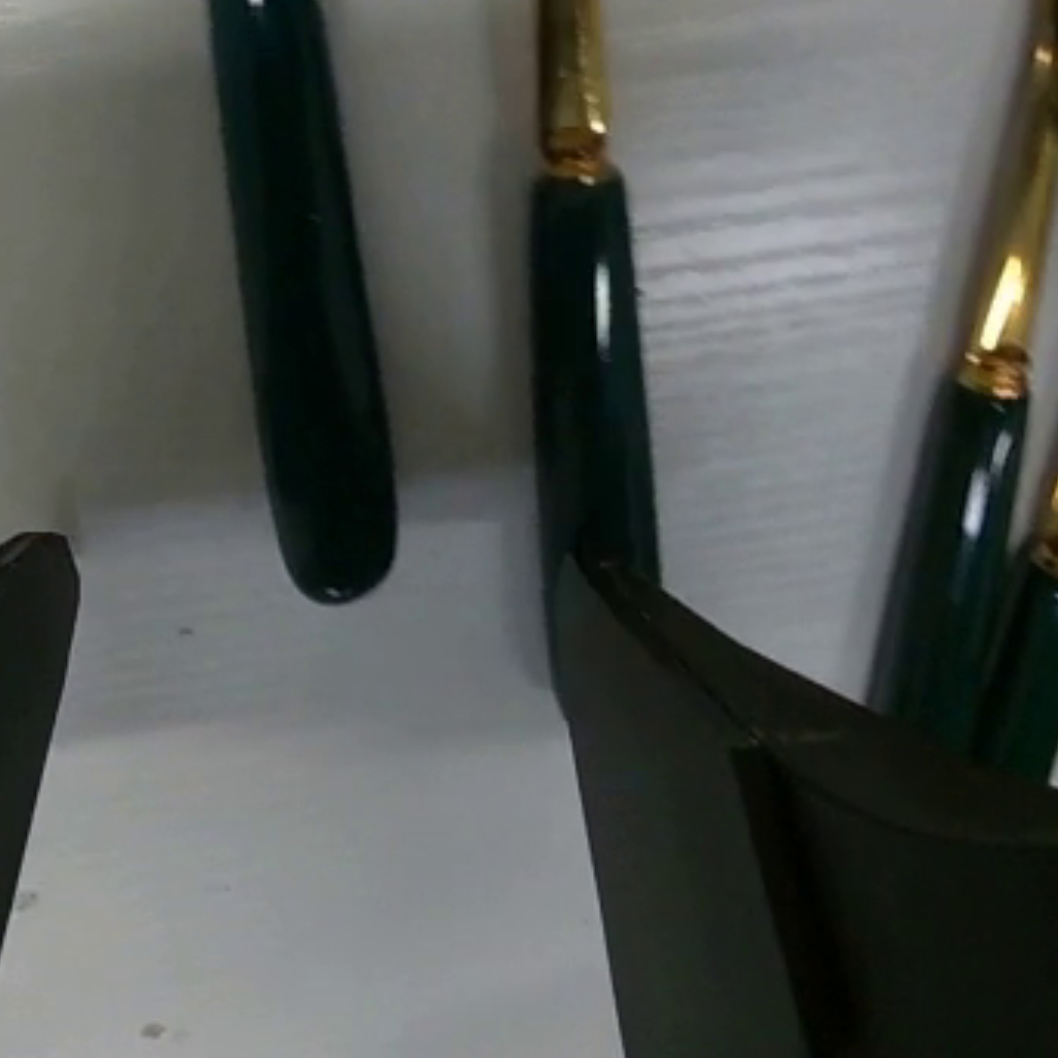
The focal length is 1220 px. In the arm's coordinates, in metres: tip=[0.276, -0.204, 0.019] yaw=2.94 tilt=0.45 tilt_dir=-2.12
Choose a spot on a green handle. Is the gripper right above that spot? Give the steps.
Green handle: pixel (313, 363)
Where the gripper would land: (303, 570)
Error right in the image ~ 0.001 m
Error up in the image ~ 0.028 m
Image right, in the arm's axes = (cos(yaw), sin(yaw)) = (cos(2.94), sin(2.94)) = (-0.980, 0.200)
Image up, in the arm's axes = (-sin(yaw), cos(yaw)) = (-0.200, -0.980)
Move = error right * image right + error up * image up = 0.001 * (-0.980, 0.200) + 0.028 * (-0.200, -0.980) = (-0.007, -0.027) m
Target = tip + move = (0.276, -0.204) + (-0.007, -0.027) = (0.269, -0.231) m
Length of the move = sqrt((-0.007)**2 + (-0.027)**2) = 0.028 m
Lined up (within 0.02 m)? 0.028 >= 0.02, so no
